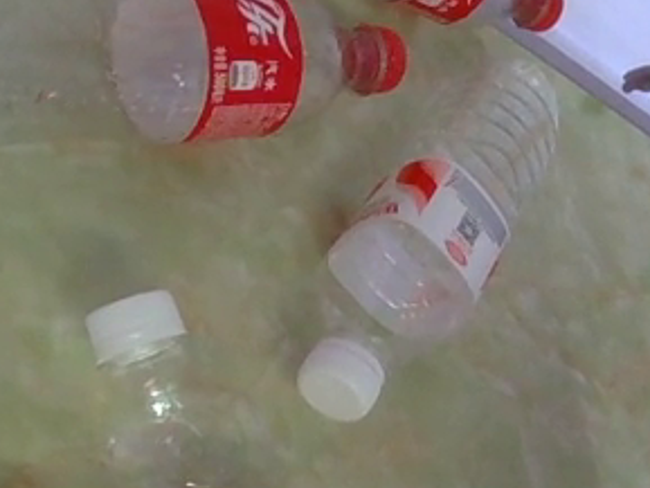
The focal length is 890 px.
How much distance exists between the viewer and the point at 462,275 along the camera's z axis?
14.80 inches

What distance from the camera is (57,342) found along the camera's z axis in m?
0.317

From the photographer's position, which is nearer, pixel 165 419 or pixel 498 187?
pixel 165 419

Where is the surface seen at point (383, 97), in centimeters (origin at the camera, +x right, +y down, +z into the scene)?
(3.2, -7.6, 47.7)

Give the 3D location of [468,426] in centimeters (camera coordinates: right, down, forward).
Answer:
(7.3, 9.2, 43.7)

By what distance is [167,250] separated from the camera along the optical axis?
1.177 feet

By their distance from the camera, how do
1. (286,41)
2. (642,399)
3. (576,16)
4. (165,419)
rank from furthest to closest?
(576,16) > (642,399) > (286,41) > (165,419)

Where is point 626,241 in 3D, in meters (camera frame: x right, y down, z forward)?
(0.206, -0.002, 0.595)

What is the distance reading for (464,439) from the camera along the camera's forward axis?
0.432m

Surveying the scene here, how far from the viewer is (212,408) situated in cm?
34.4

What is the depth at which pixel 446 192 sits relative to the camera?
0.389 metres

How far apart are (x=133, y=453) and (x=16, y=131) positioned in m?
0.120

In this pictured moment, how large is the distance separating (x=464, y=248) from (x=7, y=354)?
0.187m

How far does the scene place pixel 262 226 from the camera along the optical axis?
0.395 metres

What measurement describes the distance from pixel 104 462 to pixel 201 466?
3.7 centimetres

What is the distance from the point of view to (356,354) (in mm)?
345

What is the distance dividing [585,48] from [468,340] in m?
0.267

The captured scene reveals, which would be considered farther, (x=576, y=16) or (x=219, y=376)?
(x=576, y=16)

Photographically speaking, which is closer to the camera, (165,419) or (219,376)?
(165,419)

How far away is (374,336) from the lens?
414 mm

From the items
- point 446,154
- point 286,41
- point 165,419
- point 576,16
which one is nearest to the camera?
point 165,419

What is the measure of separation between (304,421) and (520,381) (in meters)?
0.154

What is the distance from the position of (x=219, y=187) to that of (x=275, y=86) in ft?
0.188
